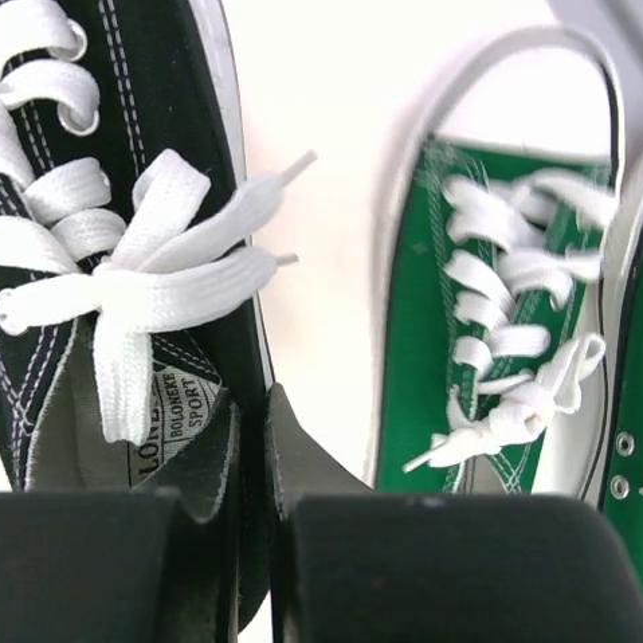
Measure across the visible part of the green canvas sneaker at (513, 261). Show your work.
Physical size ≈ 9.6 cm
Edges: (376, 252), (600, 268)
Size in the image = √((600 - 376)² + (268 - 252)²) = 225 px
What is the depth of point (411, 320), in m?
0.225
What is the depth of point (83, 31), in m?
0.128
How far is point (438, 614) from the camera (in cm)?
3.0
